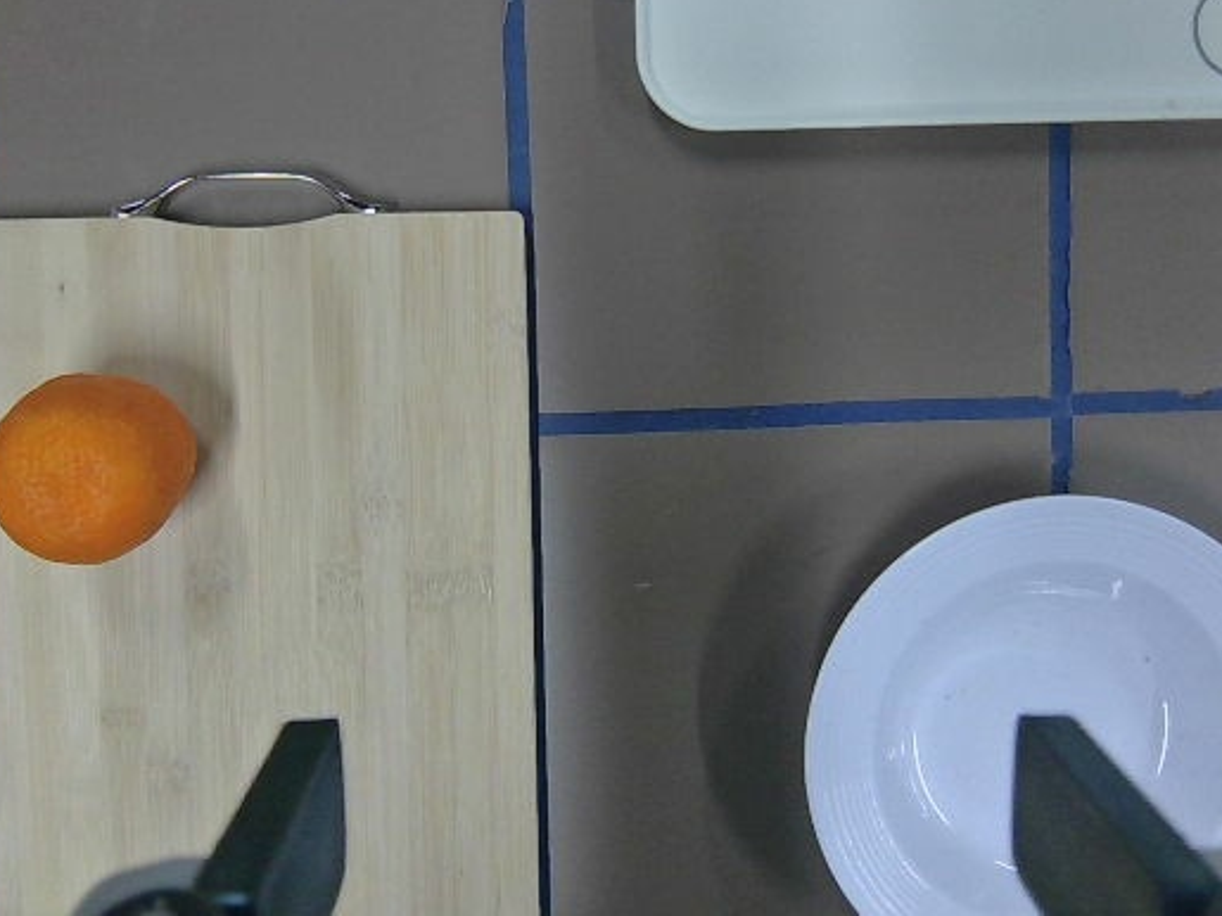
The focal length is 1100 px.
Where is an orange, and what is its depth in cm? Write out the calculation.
Position in the image: (91, 466)
Endpoints: (21, 398), (155, 532)
Size in the image = sqrt((155 - 21)**2 + (532 - 398)**2) = 190 px
Actual size ~ 7.2 cm
Depth = focal length * actual size / size in the image = 1100 * 7.2 / 190 = 41.7 cm
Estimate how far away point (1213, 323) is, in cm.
50.0
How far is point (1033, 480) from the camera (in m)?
0.502
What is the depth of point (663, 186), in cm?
49.0
